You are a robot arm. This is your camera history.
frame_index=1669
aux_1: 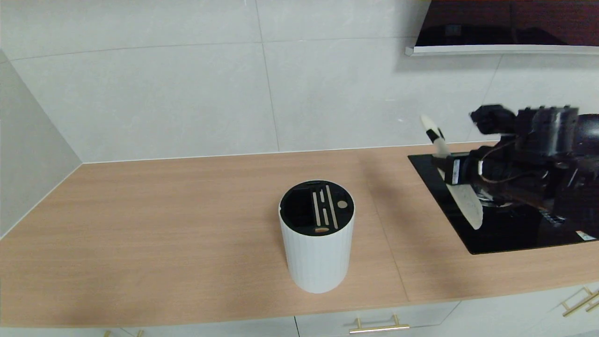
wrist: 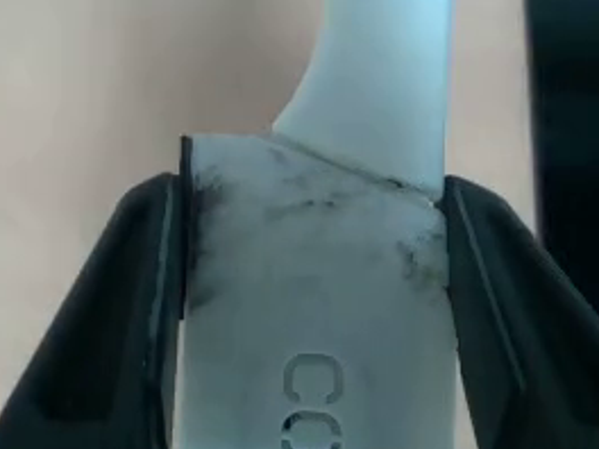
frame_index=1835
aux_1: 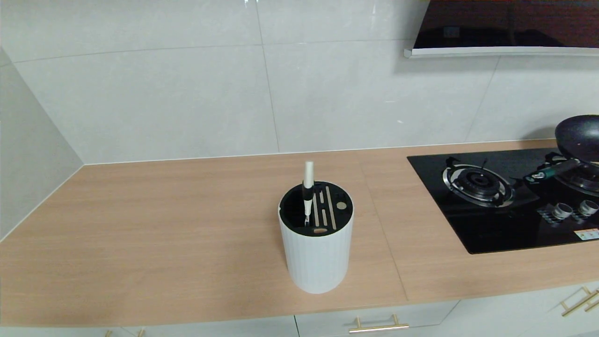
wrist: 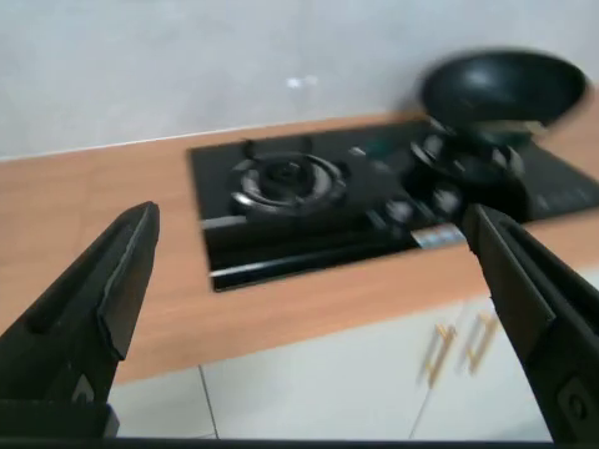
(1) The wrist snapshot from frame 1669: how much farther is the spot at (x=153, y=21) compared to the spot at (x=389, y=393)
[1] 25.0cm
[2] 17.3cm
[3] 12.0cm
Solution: 1
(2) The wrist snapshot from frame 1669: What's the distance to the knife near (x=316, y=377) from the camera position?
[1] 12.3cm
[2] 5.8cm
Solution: 1
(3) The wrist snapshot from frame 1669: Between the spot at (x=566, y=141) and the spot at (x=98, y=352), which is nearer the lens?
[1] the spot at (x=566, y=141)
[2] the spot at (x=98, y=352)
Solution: 2
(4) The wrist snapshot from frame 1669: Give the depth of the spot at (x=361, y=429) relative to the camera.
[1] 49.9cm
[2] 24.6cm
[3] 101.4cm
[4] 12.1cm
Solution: 4
